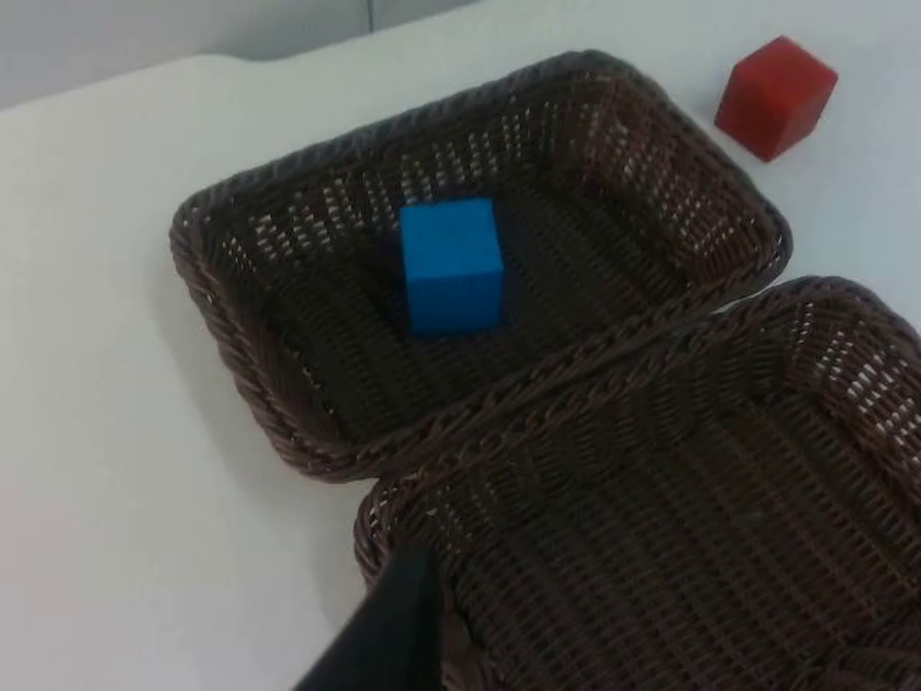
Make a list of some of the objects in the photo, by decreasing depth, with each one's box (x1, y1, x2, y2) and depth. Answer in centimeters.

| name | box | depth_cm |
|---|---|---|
| red cube | [715, 36, 838, 161] | 55.6 |
| brown wicker basket | [171, 52, 791, 481] | 53.9 |
| blue cube | [401, 199, 504, 335] | 44.9 |
| brown wicker basket | [355, 279, 921, 691] | 44.7 |

